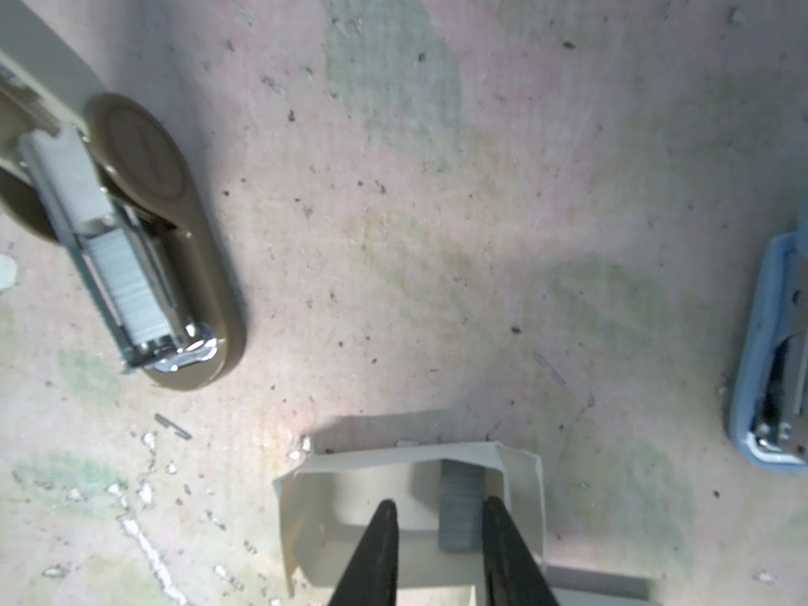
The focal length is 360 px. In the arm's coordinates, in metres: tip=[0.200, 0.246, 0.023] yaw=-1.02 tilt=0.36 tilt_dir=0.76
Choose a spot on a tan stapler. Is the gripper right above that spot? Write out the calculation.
Tan stapler: at (84, 165)
Going straight down, the gripper lands at: (435, 488)
Gap right in the image ~ -0.075 m
Gap up in the image ~ 0.082 m
Image right, in the arm's axes = (cos(yaw), sin(yaw)) = (cos(-1.02), sin(-1.02)) = (0.523, -0.852)
Image up, in the arm's axes = (-sin(yaw), cos(yaw)) = (0.852, 0.523)
Move = gap right * image right + gap up * image up = -0.075 * (0.523, -0.852) + 0.082 * (0.852, 0.523) = (0.031, 0.107) m
Goal = tip + move = (0.200, 0.246) + (0.031, 0.107) = (0.231, 0.353) m
Distance to move = sqrt(0.031**2 + 0.107**2) = 0.111 m
Lined up (within 0.02 m)? 0.111 >= 0.02, so no
